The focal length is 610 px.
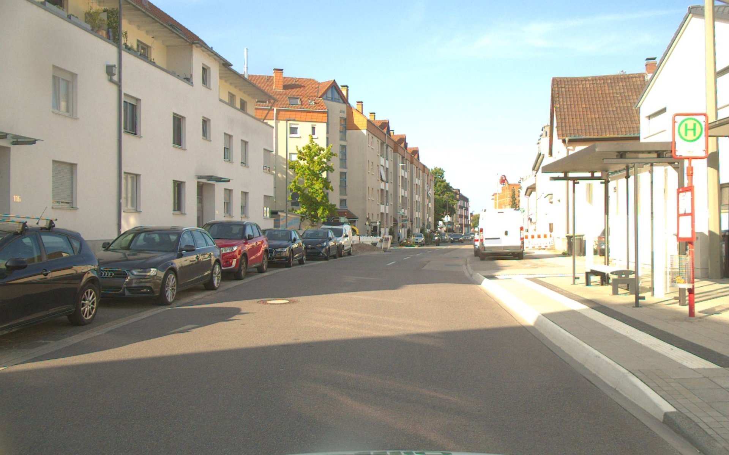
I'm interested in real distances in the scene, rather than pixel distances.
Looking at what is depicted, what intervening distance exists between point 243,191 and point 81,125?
1439cm

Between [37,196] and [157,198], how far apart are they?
7004 millimetres

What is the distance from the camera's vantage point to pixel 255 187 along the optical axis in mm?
36028

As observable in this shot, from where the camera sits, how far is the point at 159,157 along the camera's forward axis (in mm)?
24756

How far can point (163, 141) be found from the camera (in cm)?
2515

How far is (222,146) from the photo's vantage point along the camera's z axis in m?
31.2

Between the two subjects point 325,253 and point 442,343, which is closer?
point 442,343

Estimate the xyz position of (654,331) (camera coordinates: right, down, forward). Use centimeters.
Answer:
(364, 132, 784)

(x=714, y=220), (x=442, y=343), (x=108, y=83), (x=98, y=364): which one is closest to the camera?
(x=98, y=364)

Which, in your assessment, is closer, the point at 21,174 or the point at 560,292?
the point at 560,292

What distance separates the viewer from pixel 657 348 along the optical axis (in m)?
6.84

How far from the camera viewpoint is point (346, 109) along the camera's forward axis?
66658mm

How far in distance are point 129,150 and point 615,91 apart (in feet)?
88.0

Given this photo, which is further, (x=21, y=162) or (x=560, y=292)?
(x=21, y=162)

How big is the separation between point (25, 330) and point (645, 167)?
9.60 metres

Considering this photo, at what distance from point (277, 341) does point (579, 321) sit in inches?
170

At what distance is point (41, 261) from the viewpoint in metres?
8.26

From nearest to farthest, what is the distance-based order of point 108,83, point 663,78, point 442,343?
point 442,343 → point 663,78 → point 108,83

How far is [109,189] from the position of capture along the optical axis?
2134 cm

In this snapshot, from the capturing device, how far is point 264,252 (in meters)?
19.6

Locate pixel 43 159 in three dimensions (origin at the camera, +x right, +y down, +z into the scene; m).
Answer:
(-9.59, -1.80, 17.99)

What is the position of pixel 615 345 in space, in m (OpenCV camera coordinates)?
(2.82, 1.34, 7.04)

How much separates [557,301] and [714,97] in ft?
21.6
